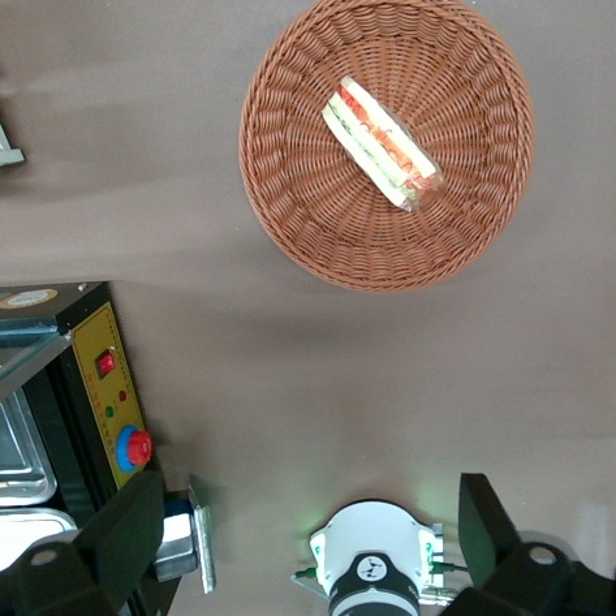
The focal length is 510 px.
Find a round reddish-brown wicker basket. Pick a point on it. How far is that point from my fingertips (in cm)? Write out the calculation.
Where the fingertips would meet: pixel (315, 481), depth ≈ 16.3 cm
Round reddish-brown wicker basket: pixel (310, 196), depth ≈ 56.5 cm
Forward = object depth - fingertip depth = 56.5 - 16.3 = 40.2 cm
Right of the fingertips ≈ -3.5 cm
Down from the fingertips ≈ -19.0 cm
Distance = sqrt(forward^2 + right^2 + down^2) = sqrt(40.2^2 + (-3.5)^2 + (-19.0)^2) = 44.6 cm
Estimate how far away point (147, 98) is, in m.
0.54
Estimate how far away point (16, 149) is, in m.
0.55
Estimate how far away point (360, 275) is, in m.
0.57
